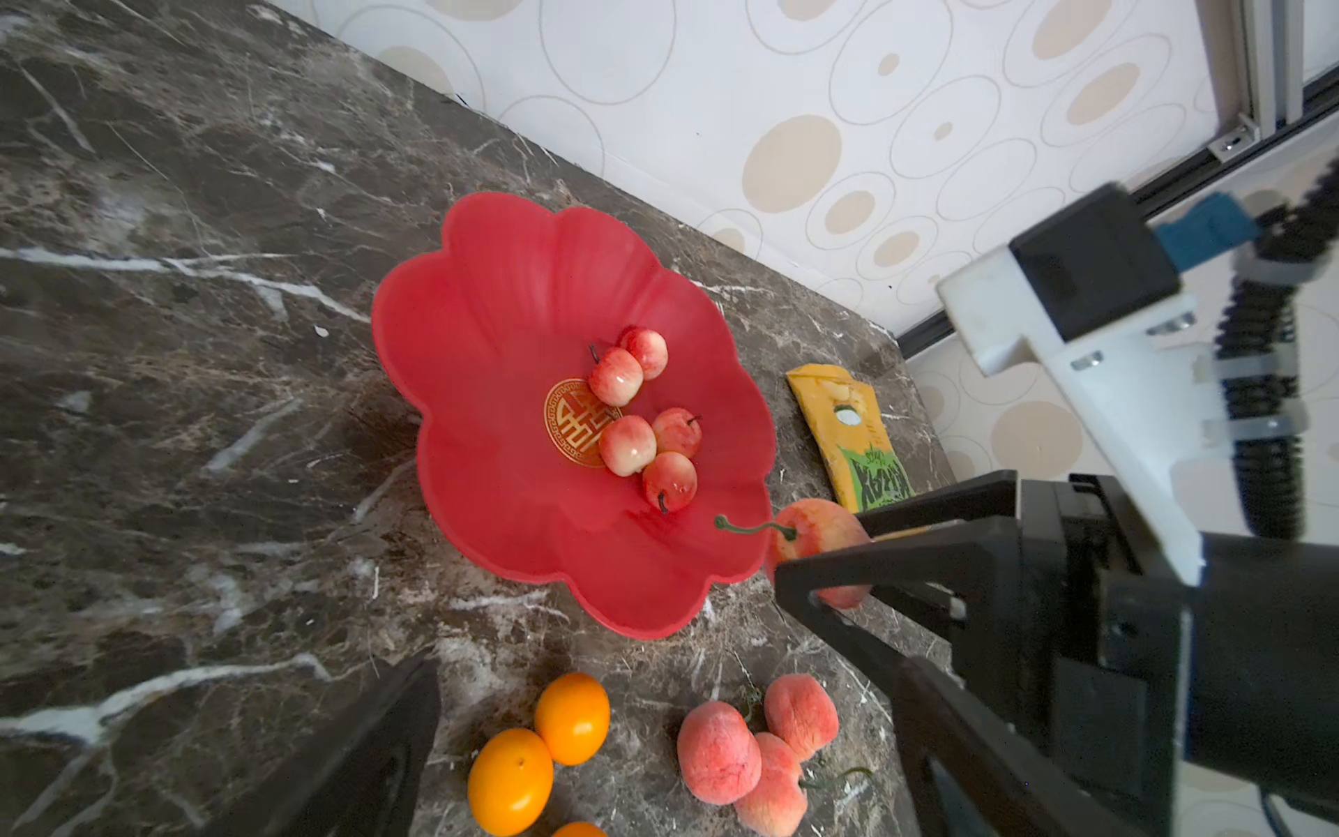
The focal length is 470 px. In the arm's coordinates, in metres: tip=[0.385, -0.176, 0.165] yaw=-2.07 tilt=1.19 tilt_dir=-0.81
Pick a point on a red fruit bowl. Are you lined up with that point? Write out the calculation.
Red fruit bowl: at (490, 312)
Spot straight below the gripper: (441, 728)
Gap right in the picture ≈ -0.029 m, after correcting for the viewing angle (in raw pixels, the point is right of the landing spot)
Gap up in the picture ≈ 0.195 m
Picture right, in the arm's axes = (cos(yaw), sin(yaw)) = (cos(-2.07), sin(-2.07)) = (-0.479, -0.878)
Picture up, in the arm's axes = (-sin(yaw), cos(yaw)) = (0.878, -0.479)
Move = gap right * picture right + gap up * picture up = -0.029 * (-0.479, -0.878) + 0.195 * (0.878, -0.479) = (0.185, -0.068) m
New position = tip + move = (0.385, -0.176) + (0.185, -0.068) = (0.570, -0.244) m
Distance to move = sqrt(0.185^2 + (-0.068)^2) = 0.197 m
Lined up (within 0.02 m)? 0.197 >= 0.02, so no
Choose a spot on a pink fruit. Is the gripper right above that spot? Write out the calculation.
Pink fruit: at (718, 745)
Spot straight below the gripper: (441, 728)
Gap right in the picture ≈ 0.124 m
Gap up in the picture ≈ -0.004 m
Picture right, in the arm's axes = (cos(yaw), sin(yaw)) = (cos(-2.07), sin(-2.07)) = (-0.479, -0.878)
Picture up, in the arm's axes = (-sin(yaw), cos(yaw)) = (0.878, -0.479)
Move = gap right * picture right + gap up * picture up = 0.124 * (-0.479, -0.878) + (-0.004) * (0.878, -0.479) = (-0.063, -0.107) m
New position = tip + move = (0.385, -0.176) + (-0.063, -0.107) = (0.322, -0.283) m
Distance to move = sqrt((-0.063)^2 + (-0.107)^2) = 0.124 m
Lined up (within 0.02 m)? 0.124 >= 0.02, so no
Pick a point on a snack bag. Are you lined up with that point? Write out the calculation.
Snack bag: at (839, 402)
Spot straight below the gripper: (441, 728)
Gap right in the picture ≈ 0.327 m
Gap up in the picture ≈ 0.283 m
Picture right, in the arm's axes = (cos(yaw), sin(yaw)) = (cos(-2.07), sin(-2.07)) = (-0.479, -0.878)
Picture up, in the arm's axes = (-sin(yaw), cos(yaw)) = (0.878, -0.479)
Move = gap right * picture right + gap up * picture up = 0.327 * (-0.479, -0.878) + 0.283 * (0.878, -0.479) = (0.092, -0.423) m
New position = tip + move = (0.385, -0.176) + (0.092, -0.423) = (0.477, -0.599) m
Distance to move = sqrt(0.092^2 + (-0.423)^2) = 0.433 m
Lined up (within 0.02 m)? 0.433 >= 0.02, so no
